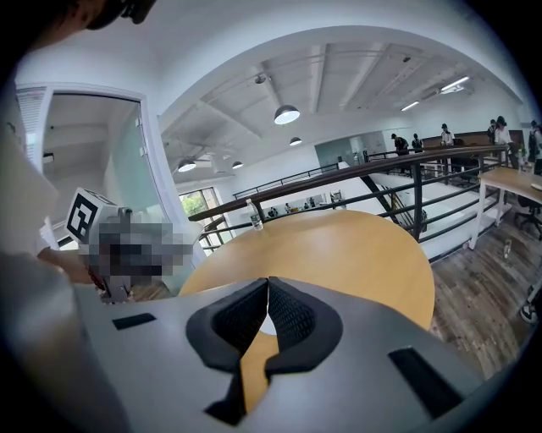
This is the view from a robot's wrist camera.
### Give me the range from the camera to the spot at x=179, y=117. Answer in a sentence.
The estimated depth of the spot at x=179, y=117 from the camera is 246.1 cm.

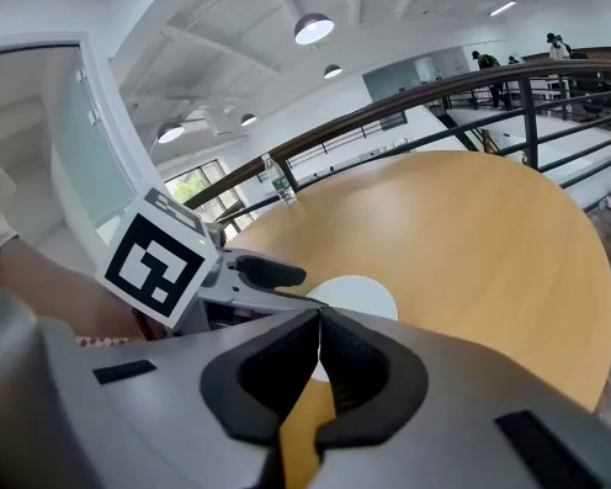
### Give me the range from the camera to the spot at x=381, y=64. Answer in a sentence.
The estimated depth of the spot at x=381, y=64 from the camera is 380.3 cm.

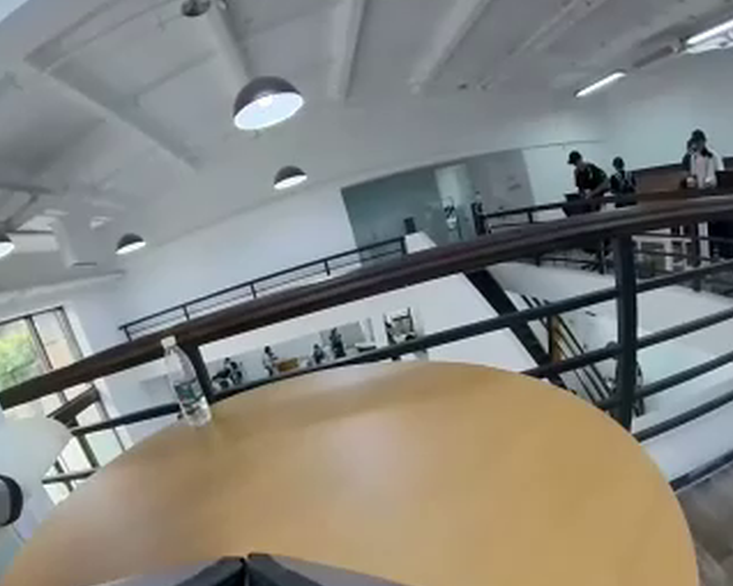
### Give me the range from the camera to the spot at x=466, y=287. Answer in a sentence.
The estimated depth of the spot at x=466, y=287 from the camera is 460.9 cm.

